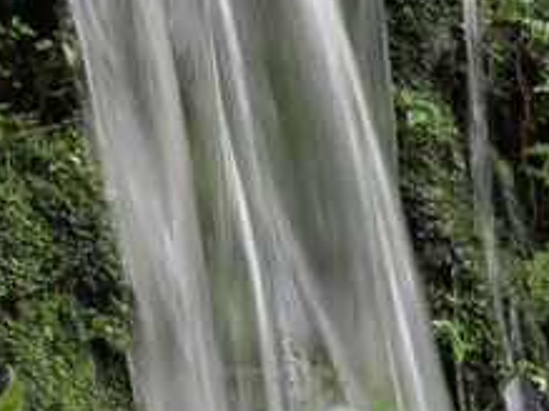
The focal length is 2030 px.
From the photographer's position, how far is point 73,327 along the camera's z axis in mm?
4779

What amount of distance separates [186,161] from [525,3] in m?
1.82

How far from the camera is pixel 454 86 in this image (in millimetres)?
6109

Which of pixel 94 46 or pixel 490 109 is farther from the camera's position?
pixel 490 109

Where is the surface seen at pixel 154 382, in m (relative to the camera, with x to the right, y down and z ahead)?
(-0.28, 0.41, 4.75)

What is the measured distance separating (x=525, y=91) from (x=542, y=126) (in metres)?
0.14

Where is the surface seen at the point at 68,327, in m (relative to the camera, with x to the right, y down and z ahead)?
(-0.48, 0.28, 4.77)

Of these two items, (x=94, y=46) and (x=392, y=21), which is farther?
(x=392, y=21)

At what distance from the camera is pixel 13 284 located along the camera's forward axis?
15.5 ft

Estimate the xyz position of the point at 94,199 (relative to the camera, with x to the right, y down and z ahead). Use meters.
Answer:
(-0.44, -0.02, 4.97)

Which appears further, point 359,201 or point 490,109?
point 490,109

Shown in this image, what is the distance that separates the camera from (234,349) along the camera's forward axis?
4809 millimetres

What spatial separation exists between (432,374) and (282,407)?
610 millimetres

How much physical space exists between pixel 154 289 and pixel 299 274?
43 centimetres

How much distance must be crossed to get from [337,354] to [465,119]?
1243 mm

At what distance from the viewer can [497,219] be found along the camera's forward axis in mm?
6010

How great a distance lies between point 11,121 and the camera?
16.9ft

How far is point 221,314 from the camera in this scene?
4.83 meters

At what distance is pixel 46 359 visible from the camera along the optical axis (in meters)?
4.65

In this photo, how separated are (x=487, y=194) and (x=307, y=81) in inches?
39.0

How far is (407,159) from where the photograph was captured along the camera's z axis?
5752 millimetres
